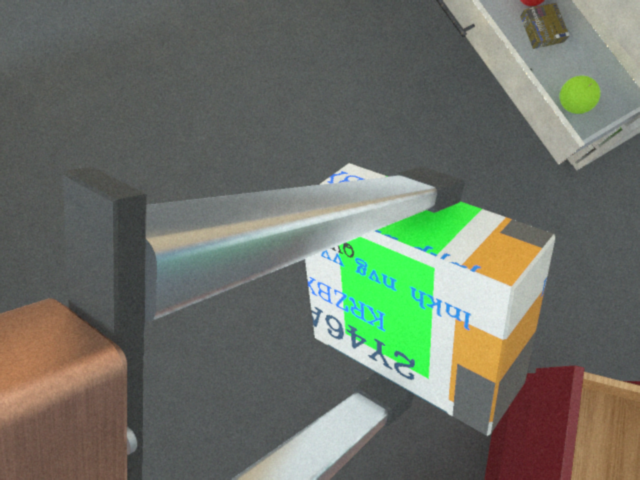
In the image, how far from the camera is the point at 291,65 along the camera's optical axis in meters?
1.454

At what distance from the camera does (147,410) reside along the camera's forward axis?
4.047 feet

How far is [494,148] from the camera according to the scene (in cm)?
143.8

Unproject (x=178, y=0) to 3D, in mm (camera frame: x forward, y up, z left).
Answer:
(1476, 604, 357)

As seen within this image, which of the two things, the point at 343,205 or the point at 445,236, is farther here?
the point at 445,236

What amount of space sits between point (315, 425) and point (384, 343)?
0.126 ft

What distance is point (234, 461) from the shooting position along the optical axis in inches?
48.08

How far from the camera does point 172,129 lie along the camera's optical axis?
1.391 meters

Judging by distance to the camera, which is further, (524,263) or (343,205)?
(524,263)

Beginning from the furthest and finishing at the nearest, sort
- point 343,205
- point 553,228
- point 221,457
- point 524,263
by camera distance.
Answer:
point 553,228 > point 221,457 > point 524,263 > point 343,205

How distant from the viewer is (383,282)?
0.634ft

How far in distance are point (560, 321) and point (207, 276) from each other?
1.375 meters

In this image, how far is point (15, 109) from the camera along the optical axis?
4.513ft

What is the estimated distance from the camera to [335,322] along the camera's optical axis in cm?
22.6

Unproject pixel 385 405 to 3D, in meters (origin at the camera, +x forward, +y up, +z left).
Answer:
(0.208, -0.059, -0.023)

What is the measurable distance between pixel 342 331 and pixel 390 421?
0.038 m

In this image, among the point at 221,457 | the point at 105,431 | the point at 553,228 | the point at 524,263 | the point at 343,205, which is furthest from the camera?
the point at 553,228

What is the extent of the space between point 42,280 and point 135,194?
133.0 cm

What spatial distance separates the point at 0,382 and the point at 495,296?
0.408ft

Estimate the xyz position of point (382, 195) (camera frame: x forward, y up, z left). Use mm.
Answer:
(153, 12, -16)

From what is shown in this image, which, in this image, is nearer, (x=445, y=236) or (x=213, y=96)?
(x=445, y=236)

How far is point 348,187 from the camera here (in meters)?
0.155

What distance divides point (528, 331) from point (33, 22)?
1566mm
